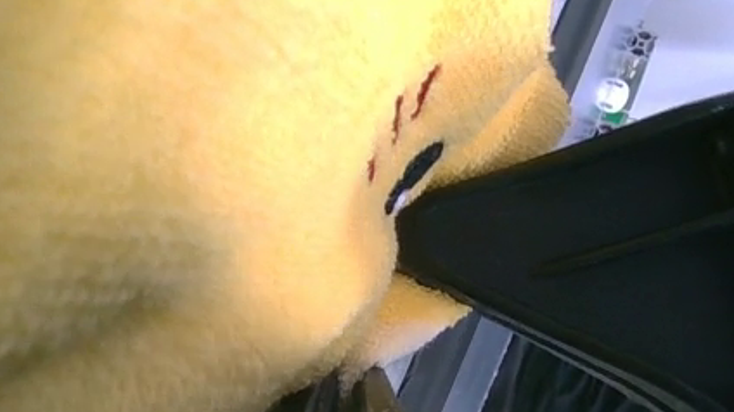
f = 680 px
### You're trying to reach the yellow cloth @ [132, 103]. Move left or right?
Left.

